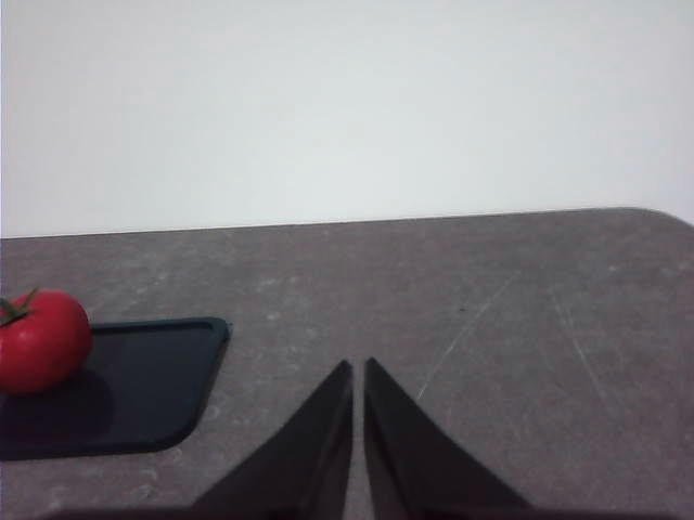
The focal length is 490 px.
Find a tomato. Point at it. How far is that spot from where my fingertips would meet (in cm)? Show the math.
Where the fingertips would meet: at (359, 375), depth ≈ 12.3 cm
Tomato: at (45, 333), depth ≈ 35.4 cm
Forward = object depth - fingertip depth = 35.4 - 12.3 = 23.1 cm
Right of the fingertips ≈ -22.5 cm
Down from the fingertips ≈ 2.4 cm
Total distance = √(forward² + right² + down²) = √(23.1² + (-22.5)² + 2.4²) = 32.3 cm
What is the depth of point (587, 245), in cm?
62.9
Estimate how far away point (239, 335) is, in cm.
45.5
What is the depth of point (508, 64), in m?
0.67
